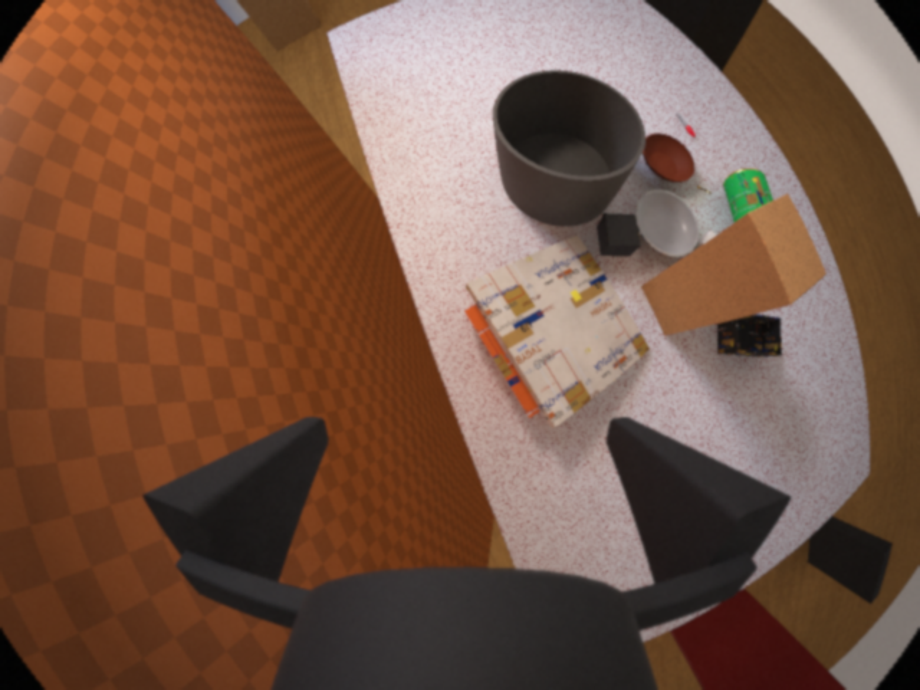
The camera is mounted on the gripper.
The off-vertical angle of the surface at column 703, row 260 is 0 deg.
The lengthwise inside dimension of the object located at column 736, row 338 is 8.4 centimetres.
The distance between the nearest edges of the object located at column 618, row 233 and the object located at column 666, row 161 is 9.1 centimetres.
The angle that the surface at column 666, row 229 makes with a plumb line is 90 deg.
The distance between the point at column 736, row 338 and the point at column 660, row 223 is 18.1 centimetres.
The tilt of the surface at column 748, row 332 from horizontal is 0 deg.
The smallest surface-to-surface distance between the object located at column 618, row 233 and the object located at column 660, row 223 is 0.7 centimetres.
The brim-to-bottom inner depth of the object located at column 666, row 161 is 2.4 centimetres.
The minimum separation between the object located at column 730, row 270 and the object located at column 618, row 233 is 4.0 centimetres.
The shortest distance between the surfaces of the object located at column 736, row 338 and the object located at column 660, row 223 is 9.3 centimetres.
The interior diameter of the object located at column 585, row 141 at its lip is 15.8 centimetres.
